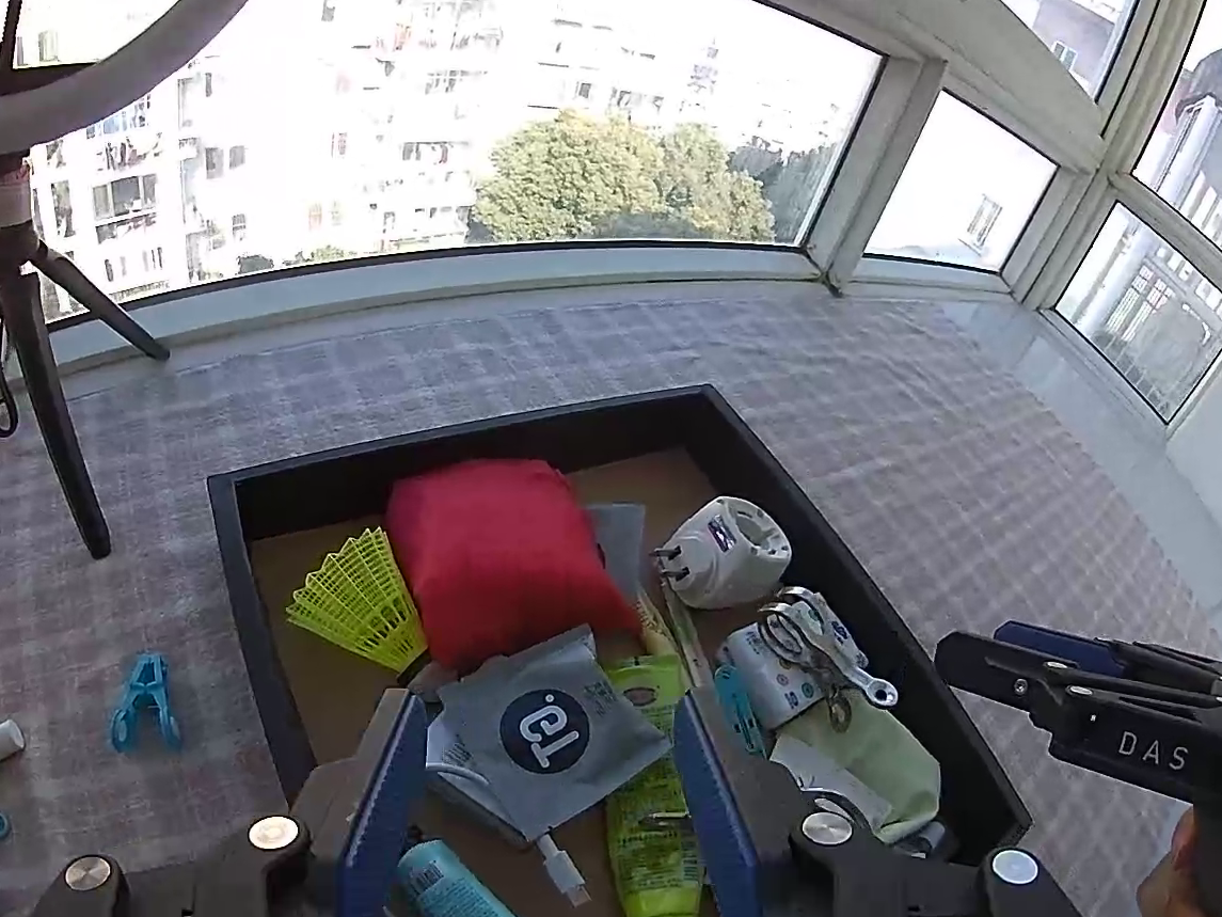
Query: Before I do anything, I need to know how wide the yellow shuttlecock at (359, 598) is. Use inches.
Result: about 2.1 in
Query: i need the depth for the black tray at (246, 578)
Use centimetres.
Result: about 26.7 cm
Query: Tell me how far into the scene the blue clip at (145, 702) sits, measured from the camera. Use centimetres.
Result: about 25.5 cm
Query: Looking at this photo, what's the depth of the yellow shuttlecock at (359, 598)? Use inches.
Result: about 10.9 in
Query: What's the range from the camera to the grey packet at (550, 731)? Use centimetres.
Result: about 26.8 cm
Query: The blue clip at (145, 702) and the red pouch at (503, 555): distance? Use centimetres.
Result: about 18.5 cm
